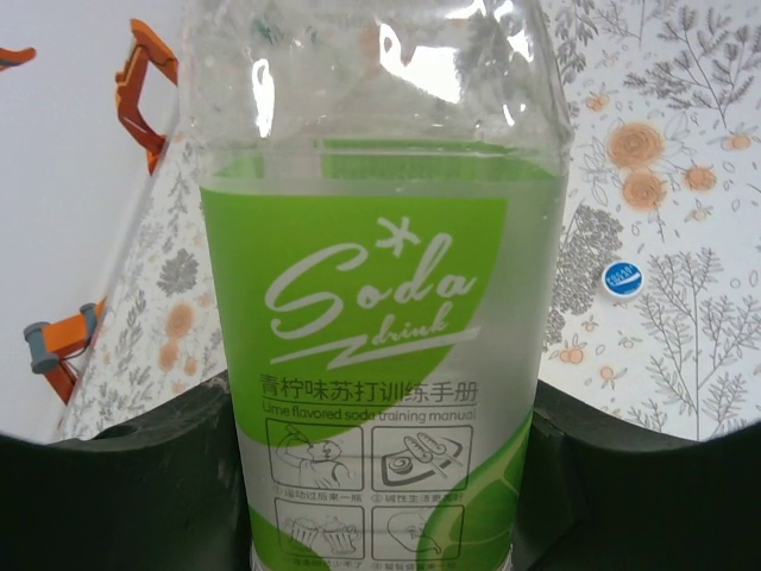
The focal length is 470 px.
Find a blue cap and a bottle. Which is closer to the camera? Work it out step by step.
Blue cap: pixel (622, 276), depth ≈ 34.2 cm
Bottle: pixel (382, 142), depth ≈ 6.6 cm
Compare the depths: 6.6 < 34.2
Closer: bottle
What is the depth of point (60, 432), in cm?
56.8
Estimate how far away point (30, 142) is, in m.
0.521
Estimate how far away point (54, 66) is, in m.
0.529
